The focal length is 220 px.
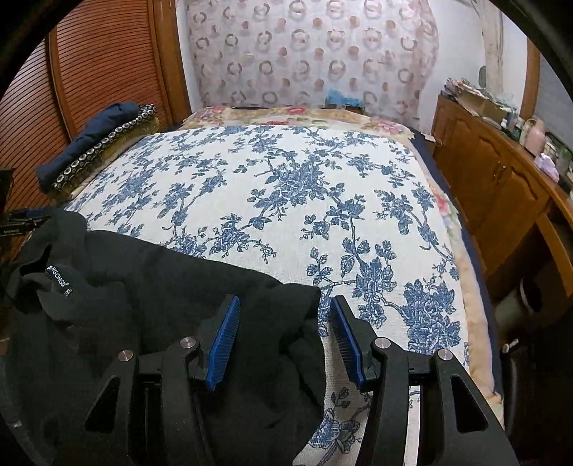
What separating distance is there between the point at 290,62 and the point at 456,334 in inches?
83.48

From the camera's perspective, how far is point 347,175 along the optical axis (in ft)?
0.689

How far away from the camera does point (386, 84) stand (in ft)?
4.645

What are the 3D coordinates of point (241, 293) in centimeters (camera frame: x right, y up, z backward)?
(-2.7, -2.8, -12.8)

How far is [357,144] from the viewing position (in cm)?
25.4

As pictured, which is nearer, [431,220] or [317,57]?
[431,220]

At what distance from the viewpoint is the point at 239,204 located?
191mm

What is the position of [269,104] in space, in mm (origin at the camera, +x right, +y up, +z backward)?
(-165, 1286, -1796)

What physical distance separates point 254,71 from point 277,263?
2147 mm

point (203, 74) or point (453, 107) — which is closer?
point (453, 107)

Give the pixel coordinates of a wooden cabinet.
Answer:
(494,179)

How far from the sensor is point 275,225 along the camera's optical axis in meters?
0.173

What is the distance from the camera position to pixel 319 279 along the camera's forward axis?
14.0cm

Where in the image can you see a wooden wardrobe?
[90, 72]

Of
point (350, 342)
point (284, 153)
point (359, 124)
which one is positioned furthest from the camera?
point (359, 124)

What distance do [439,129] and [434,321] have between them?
6.753 ft

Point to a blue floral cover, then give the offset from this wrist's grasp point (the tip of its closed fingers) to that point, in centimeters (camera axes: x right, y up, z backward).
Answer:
(304, 186), offset (1.4, 8.9, -7.1)

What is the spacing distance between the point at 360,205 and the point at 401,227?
0.127ft

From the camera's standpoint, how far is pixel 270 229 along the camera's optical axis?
0.171m

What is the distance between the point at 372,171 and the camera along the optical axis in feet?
0.701
